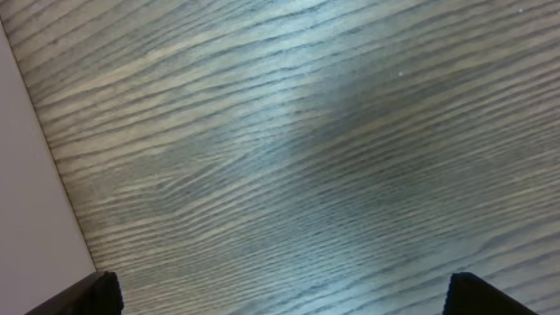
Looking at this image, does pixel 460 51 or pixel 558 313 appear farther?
pixel 558 313

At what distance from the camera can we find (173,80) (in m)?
0.240

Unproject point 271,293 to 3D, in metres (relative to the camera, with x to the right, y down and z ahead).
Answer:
(-0.005, 0.084, 0.265)

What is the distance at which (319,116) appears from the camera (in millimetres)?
234

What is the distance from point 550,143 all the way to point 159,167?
0.714 ft

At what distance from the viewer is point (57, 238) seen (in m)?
0.249

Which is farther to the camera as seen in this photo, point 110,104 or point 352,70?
point 110,104

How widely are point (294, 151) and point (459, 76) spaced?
0.096 meters

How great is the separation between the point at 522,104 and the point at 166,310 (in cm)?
24.5

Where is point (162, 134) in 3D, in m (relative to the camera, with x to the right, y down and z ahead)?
(-0.070, -0.014, 0.249)

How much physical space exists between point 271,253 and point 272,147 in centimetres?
6.6

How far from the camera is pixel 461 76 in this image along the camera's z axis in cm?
21.9

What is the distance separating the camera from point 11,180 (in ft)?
0.740

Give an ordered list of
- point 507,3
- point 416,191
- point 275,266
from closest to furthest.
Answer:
point 507,3, point 416,191, point 275,266

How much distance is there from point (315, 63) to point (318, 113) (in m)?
0.028

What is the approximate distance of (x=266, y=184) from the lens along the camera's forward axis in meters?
0.248

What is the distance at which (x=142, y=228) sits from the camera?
26.6cm

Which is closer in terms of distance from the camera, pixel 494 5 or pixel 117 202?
pixel 494 5

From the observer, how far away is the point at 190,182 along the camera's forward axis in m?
0.254

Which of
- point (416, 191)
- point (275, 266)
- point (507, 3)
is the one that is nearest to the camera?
point (507, 3)

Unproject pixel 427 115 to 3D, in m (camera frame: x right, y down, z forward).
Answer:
(0.079, -0.023, 0.226)

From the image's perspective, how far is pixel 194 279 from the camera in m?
0.270

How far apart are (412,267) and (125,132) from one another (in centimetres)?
18.7
